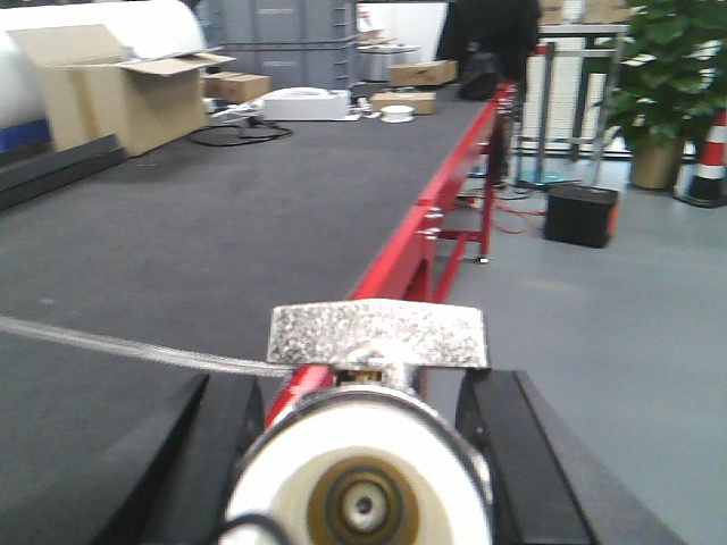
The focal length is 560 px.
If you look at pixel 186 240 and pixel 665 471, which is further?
pixel 665 471

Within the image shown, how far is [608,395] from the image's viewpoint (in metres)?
1.709

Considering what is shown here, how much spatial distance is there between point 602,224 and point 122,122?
2.149m

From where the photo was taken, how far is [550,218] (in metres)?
2.821

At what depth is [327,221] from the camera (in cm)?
112.4

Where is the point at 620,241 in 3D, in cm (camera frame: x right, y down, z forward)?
(131.1, -3.6, 271.7)

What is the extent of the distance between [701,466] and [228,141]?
1.634 m

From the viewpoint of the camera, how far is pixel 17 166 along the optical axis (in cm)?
117.5

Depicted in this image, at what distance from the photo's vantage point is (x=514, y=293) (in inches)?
90.76

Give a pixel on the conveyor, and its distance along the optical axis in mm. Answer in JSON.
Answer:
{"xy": [172, 227], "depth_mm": 1123}

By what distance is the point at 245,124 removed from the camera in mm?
2127

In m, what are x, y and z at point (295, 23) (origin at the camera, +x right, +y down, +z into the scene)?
(-0.253, -1.083, 2.703)

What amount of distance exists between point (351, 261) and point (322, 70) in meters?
2.029

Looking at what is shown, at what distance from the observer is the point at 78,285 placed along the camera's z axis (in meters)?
0.895

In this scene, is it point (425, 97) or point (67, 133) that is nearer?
point (67, 133)

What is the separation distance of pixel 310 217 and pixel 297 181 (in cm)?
25.6

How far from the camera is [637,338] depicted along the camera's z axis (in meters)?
1.970

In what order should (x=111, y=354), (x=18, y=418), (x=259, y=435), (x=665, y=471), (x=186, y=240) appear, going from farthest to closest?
1. (x=665, y=471)
2. (x=186, y=240)
3. (x=111, y=354)
4. (x=18, y=418)
5. (x=259, y=435)

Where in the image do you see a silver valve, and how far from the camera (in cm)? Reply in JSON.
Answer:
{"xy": [364, 449], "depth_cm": 9.8}
